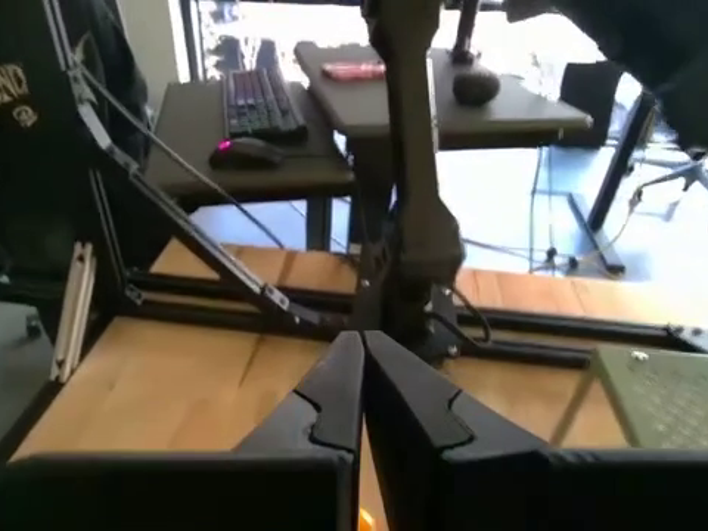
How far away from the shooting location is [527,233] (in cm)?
248.3

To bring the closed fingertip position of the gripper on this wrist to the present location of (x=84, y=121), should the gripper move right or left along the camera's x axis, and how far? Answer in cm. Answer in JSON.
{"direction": "left", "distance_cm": 26.2}

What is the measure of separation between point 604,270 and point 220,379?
215.8cm

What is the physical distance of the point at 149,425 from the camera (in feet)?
1.505

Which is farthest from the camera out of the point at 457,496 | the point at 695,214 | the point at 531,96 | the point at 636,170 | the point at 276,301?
the point at 636,170

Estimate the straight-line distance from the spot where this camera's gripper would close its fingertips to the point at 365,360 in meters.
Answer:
0.023

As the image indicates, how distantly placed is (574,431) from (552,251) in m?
1.996

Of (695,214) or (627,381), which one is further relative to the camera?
(695,214)

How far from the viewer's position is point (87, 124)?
1.445 ft

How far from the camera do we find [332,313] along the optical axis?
600mm

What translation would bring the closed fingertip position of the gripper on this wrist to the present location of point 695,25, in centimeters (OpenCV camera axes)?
(13.2, -11.4, 8.8)

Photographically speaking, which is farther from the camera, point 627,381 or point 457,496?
point 627,381

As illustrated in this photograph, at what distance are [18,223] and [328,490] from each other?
659 millimetres

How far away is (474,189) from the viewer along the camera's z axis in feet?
9.474

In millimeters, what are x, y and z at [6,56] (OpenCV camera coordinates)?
(-316, -190, 408)

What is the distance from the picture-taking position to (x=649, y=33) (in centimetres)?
20.9

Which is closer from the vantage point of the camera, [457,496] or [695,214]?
[457,496]

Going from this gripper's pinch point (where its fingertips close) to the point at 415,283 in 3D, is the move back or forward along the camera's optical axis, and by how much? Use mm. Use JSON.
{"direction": "forward", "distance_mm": 401}

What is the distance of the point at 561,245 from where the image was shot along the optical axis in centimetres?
240.0

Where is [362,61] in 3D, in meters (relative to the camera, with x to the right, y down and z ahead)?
(0.017, -0.483, 1.127)

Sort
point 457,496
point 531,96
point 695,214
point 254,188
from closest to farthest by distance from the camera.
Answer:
point 457,496, point 254,188, point 531,96, point 695,214

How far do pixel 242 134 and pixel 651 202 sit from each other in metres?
2.820

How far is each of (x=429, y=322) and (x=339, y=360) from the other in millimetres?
485

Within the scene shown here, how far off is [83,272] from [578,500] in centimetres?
58.0

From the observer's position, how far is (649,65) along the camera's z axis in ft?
0.700

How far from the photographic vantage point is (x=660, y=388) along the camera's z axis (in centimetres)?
34.4

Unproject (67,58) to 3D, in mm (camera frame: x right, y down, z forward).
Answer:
(-262, -189, 414)
